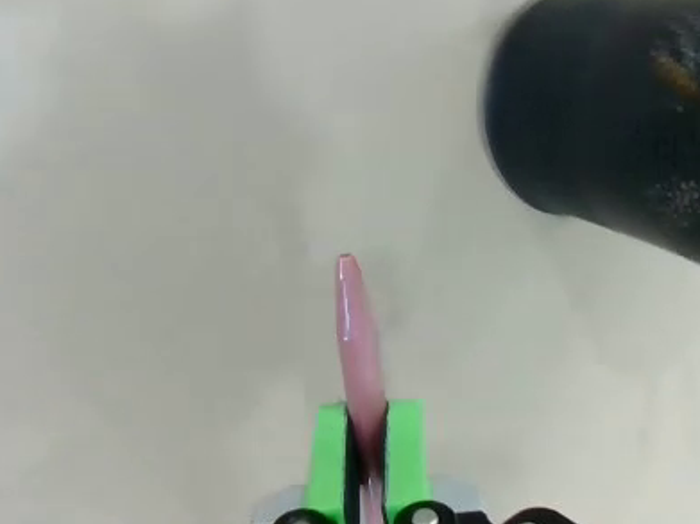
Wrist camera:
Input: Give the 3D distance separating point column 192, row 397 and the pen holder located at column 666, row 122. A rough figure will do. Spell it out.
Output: Sixteen centimetres.
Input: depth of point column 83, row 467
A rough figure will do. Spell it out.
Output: Nineteen centimetres.
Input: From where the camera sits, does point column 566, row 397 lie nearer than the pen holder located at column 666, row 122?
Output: No.
